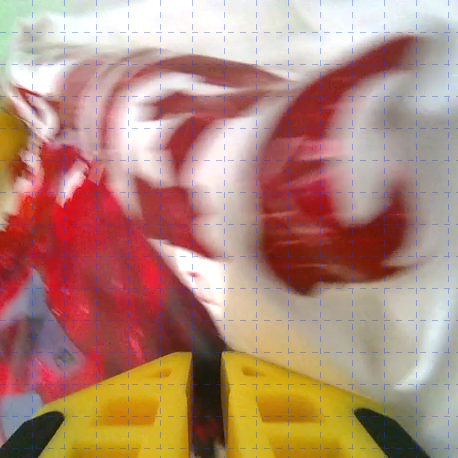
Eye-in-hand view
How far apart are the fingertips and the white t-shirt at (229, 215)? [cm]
4.3 centimeters

